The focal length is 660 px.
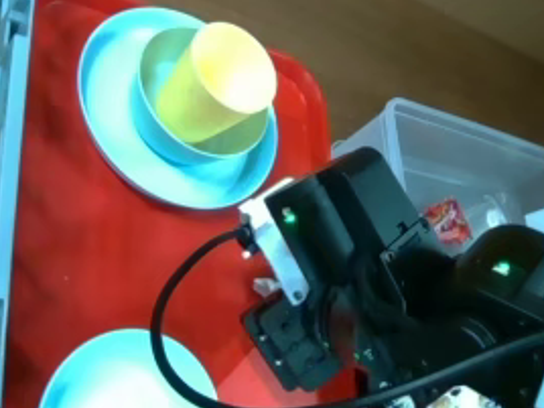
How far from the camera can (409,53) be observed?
0.80 metres

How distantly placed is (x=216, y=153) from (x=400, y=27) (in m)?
0.40

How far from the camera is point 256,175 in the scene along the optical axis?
56.5 centimetres

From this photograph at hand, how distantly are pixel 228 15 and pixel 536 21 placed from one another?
511mm

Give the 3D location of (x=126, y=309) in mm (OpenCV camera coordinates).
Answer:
(-102, 75, 479)

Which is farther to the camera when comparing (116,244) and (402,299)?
(116,244)

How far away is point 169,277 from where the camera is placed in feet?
1.54

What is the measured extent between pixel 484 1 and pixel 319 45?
11.96 inches

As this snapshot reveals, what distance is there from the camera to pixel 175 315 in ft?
1.64

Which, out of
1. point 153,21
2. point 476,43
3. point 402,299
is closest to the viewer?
point 402,299

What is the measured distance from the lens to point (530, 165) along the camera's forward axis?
724 mm

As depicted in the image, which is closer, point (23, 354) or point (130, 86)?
point (23, 354)

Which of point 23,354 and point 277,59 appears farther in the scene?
point 277,59

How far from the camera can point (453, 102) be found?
2.697 ft

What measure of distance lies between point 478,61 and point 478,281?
0.67m

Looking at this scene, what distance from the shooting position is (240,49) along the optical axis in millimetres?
503

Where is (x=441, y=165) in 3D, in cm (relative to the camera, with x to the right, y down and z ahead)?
(18.4, -4.2, 70.1)

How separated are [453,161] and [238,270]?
0.949 ft

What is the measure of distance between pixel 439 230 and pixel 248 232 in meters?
0.32

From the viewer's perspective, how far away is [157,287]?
49.9 cm

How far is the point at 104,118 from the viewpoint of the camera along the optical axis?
513 mm

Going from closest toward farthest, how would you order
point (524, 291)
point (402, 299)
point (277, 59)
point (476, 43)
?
point (524, 291) < point (402, 299) < point (277, 59) < point (476, 43)

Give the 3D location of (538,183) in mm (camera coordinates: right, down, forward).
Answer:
(314, -24, 754)
